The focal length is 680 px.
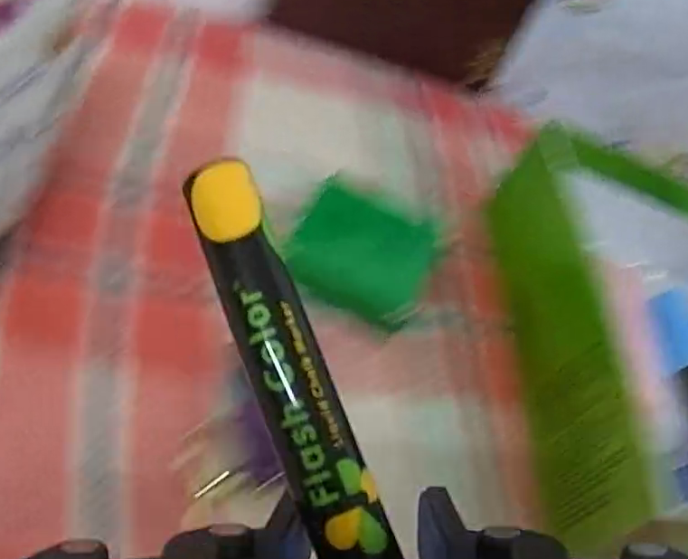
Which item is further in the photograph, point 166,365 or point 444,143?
point 444,143

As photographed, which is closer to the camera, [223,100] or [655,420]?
[655,420]

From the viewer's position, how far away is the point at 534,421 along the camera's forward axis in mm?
276

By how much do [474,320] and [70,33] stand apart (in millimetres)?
223

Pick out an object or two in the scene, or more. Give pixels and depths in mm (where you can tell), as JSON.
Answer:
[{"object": "black Flash Color marker", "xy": [281, 378], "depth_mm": 126}, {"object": "purple keychain", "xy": [249, 432]}, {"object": "plaid tablecloth", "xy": [82, 315], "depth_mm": 237}, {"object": "small green box", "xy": [362, 256], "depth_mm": 280}, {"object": "open green box", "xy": [570, 342], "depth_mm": 263}]

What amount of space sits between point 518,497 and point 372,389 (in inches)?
2.90

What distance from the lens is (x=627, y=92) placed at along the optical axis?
1.606 feet

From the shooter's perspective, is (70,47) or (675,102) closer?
(70,47)

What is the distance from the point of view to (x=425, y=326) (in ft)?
0.968

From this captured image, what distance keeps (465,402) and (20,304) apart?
0.595ft

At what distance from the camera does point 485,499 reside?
0.246 meters

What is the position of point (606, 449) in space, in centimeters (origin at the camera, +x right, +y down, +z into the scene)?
(9.5, 6.0, 22.6)

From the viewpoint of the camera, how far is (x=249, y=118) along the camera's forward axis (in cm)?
35.2

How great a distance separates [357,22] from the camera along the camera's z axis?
1.441 ft

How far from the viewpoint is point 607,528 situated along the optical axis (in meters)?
0.213

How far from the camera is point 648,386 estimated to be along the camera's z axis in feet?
0.916

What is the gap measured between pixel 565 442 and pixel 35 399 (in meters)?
0.198

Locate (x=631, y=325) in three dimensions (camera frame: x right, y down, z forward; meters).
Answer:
(0.136, 0.020, 0.299)
